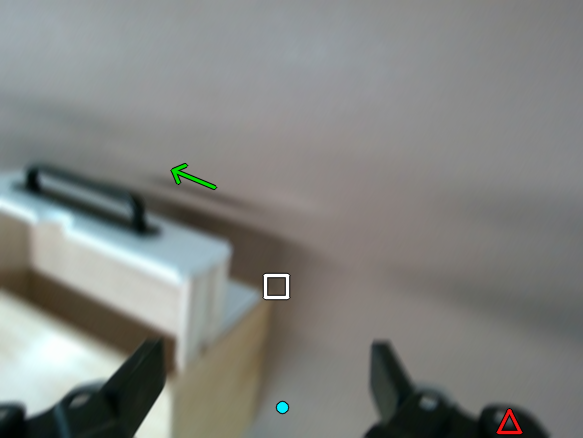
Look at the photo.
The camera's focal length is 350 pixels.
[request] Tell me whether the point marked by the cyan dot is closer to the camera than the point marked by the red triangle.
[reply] no
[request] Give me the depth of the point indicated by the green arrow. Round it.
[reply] 20 in
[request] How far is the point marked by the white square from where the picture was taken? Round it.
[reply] 19 in
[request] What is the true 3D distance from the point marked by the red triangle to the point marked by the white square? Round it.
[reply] 16 in
